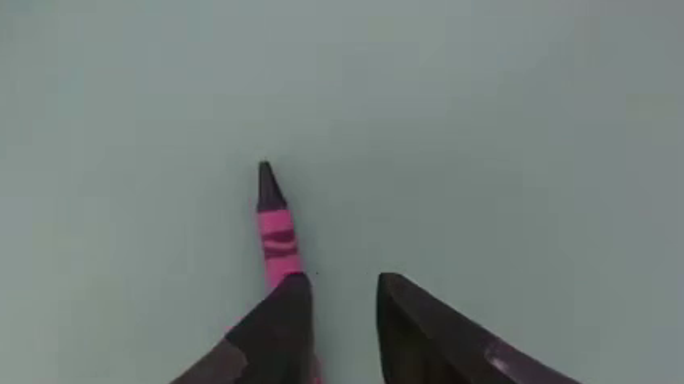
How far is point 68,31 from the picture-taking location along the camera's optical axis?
14.1 centimetres

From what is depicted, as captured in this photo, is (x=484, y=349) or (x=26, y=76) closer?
(x=484, y=349)

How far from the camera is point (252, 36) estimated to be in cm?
14.2

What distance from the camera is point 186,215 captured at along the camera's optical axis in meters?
0.142

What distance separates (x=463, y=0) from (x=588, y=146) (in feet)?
0.165

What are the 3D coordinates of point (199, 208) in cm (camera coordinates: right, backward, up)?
(-4.0, -14.2, -0.5)

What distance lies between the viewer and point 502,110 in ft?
0.469

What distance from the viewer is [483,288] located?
14.3 cm

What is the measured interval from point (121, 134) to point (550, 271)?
0.402 ft

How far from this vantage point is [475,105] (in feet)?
0.469

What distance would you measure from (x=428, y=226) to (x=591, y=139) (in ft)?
0.158

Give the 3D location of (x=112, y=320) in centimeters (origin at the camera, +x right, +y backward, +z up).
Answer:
(-6.5, -14.1, -3.6)

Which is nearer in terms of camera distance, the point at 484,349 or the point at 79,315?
the point at 484,349

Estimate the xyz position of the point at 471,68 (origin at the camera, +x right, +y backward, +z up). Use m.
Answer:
(0.034, -0.143, 0.033)

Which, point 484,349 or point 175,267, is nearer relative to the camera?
point 484,349

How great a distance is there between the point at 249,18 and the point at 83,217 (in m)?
0.072

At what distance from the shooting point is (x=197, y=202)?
14.2cm

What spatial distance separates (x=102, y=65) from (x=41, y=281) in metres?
0.064

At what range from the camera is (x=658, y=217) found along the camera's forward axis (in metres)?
0.143

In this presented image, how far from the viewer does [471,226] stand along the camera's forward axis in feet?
0.468

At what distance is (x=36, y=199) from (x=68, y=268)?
0.022 m
